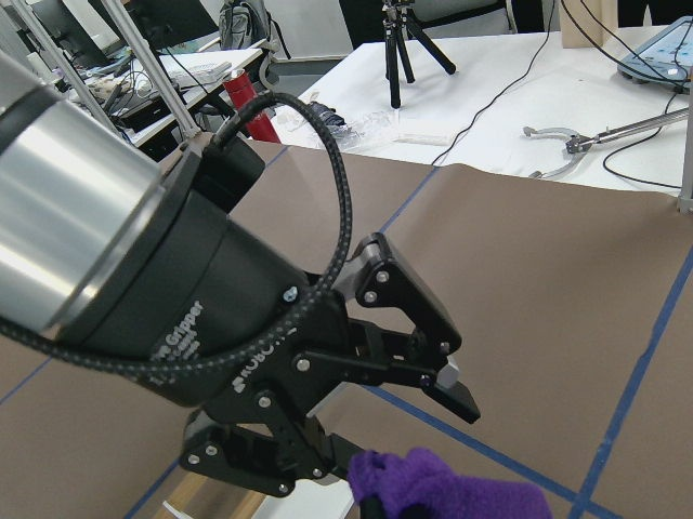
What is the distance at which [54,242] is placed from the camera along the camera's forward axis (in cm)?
16.9

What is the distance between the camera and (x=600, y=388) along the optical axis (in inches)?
19.38

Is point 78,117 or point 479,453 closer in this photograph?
point 78,117

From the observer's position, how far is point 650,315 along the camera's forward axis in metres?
0.53

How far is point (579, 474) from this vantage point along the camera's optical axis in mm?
445

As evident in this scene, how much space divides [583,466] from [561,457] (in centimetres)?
1.9

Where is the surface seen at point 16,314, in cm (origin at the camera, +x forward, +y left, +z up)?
(17.8, 11.8, -2.0)

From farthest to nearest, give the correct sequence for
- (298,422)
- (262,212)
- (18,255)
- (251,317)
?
(262,212)
(298,422)
(251,317)
(18,255)

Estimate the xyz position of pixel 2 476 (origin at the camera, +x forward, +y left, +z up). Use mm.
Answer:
(703, 488, -310)

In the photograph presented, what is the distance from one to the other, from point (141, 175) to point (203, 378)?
8.8 cm

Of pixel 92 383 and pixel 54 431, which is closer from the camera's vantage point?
pixel 54 431

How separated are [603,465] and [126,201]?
1.487 feet

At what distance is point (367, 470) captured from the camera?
160 millimetres

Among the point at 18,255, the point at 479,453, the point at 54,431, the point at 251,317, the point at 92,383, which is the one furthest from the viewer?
the point at 92,383

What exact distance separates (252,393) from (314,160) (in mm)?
849

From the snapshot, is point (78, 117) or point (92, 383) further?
point (92, 383)

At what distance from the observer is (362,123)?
4.192 feet

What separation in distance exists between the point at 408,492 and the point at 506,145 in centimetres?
97.0

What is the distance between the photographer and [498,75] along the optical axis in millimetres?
1234

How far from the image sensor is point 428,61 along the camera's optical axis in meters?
1.44

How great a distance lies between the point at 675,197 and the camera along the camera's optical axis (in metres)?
0.63

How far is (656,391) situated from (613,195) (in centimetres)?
29.5

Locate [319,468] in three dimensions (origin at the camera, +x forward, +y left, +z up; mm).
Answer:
(249, 14, -105)
